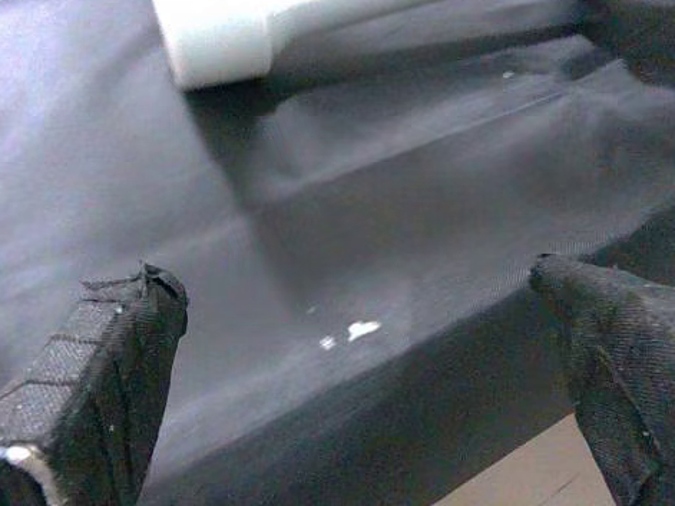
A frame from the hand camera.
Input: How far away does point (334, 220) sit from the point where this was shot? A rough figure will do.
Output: 8 inches, roughly.
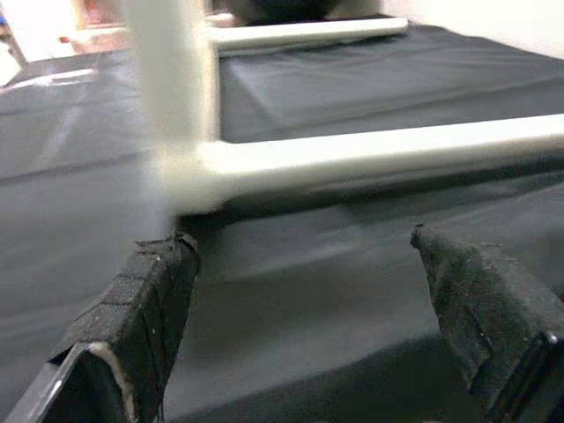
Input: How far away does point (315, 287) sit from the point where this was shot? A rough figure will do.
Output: 9 inches, roughly.
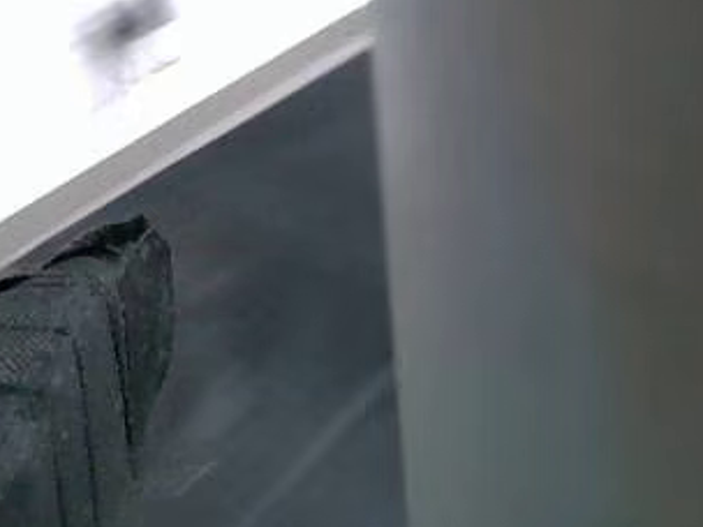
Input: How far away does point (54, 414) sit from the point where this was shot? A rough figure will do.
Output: 3 inches, roughly.
